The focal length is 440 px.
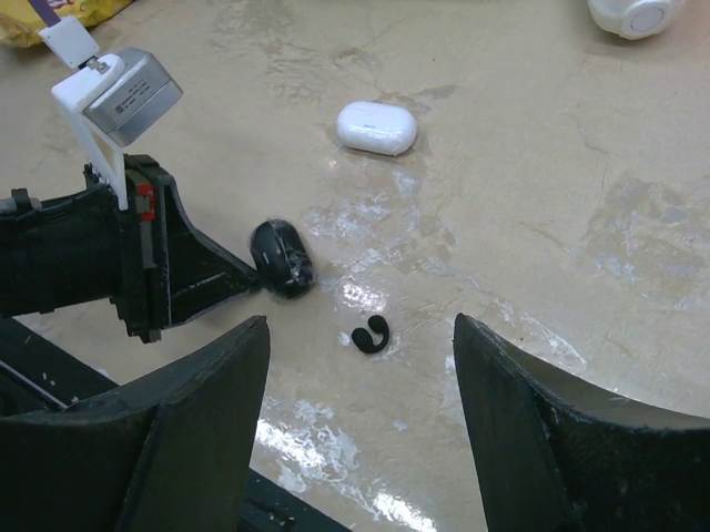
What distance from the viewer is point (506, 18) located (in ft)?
1.23

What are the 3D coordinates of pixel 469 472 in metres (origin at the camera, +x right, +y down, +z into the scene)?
(0.066, 0.124, 0.268)

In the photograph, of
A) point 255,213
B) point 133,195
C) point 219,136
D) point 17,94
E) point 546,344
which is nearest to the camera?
point 133,195

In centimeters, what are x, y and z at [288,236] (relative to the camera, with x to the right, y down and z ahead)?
(-5.6, -2.7, 32.6)

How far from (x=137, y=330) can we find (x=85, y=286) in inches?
1.43

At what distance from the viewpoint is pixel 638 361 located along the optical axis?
268mm

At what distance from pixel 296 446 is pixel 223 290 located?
11.9 centimetres

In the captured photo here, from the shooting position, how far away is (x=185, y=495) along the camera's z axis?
3.17 inches

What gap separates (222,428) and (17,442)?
0.06 meters

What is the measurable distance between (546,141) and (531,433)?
302 mm

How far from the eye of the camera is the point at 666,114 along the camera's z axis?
316 millimetres

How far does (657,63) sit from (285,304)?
339mm

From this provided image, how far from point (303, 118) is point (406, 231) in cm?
14.9

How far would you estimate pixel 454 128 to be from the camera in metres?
0.35

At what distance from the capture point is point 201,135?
40.9cm

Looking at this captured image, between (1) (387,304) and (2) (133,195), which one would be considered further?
(1) (387,304)

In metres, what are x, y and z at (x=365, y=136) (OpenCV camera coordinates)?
(0.001, -0.107, 0.342)

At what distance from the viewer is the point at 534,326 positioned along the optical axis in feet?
0.95

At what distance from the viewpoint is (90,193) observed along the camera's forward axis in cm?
22.7

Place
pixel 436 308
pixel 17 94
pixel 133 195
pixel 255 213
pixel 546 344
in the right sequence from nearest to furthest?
pixel 133 195 < pixel 546 344 < pixel 436 308 < pixel 255 213 < pixel 17 94

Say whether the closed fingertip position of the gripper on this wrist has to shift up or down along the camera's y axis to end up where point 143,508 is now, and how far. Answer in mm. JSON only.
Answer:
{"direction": "down", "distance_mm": 19}

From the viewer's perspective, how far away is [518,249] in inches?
12.11

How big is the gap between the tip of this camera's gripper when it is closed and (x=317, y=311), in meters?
0.18

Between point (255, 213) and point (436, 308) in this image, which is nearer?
point (436, 308)

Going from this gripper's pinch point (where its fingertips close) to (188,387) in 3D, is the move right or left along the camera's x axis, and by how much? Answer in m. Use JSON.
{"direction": "left", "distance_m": 0.033}

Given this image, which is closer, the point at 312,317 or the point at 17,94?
the point at 312,317

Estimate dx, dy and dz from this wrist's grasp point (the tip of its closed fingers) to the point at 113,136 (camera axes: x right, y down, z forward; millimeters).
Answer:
(-119, -83, 58)
